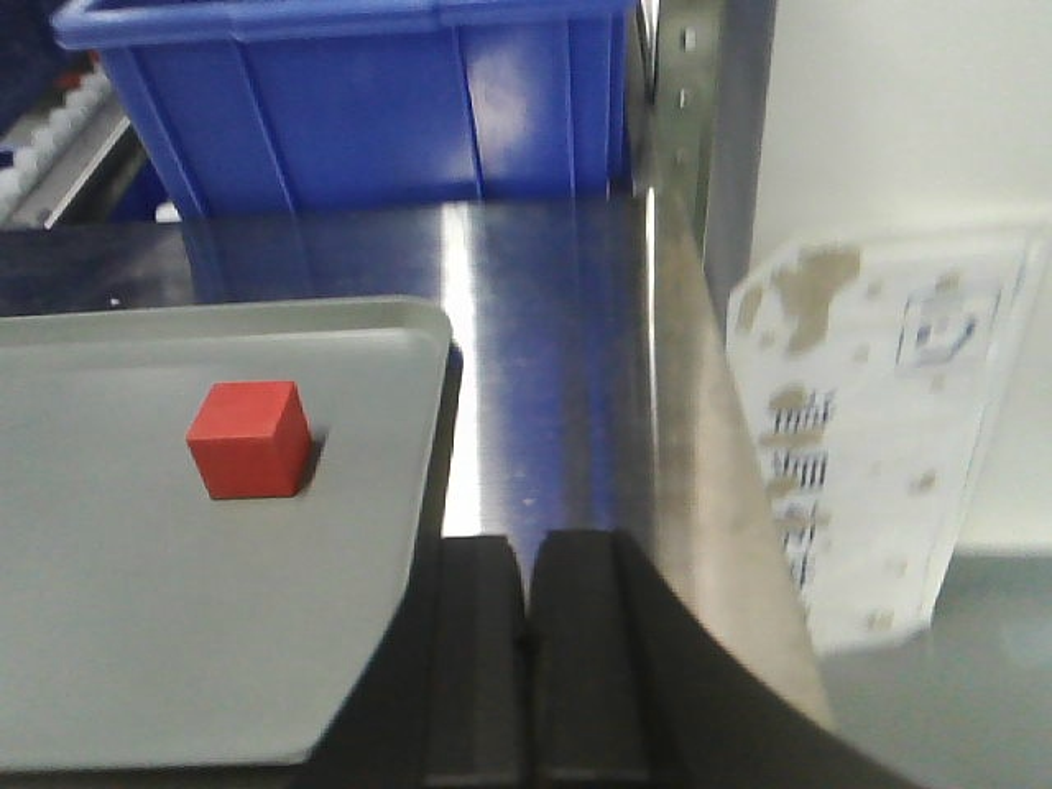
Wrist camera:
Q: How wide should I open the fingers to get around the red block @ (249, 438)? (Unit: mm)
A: Somewhere near 52mm.
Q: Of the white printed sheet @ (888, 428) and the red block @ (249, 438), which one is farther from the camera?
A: That would be the white printed sheet.
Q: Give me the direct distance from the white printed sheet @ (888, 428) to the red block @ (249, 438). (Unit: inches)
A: Straight line: 31.4in.
